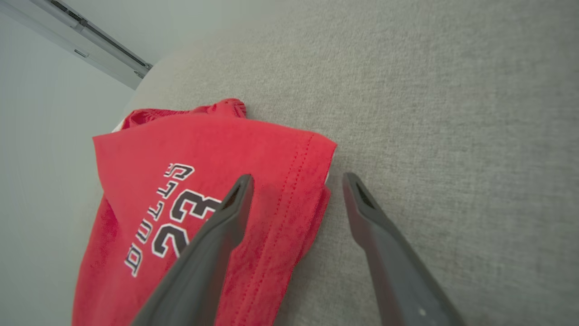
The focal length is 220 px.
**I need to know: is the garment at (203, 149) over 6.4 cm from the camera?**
yes

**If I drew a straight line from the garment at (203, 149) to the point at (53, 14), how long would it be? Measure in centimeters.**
117.6 cm

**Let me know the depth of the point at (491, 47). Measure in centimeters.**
11.7 cm

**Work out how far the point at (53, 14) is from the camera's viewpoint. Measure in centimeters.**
76.6 cm

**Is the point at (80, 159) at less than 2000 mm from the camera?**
yes

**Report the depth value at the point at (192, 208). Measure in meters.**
0.117 m

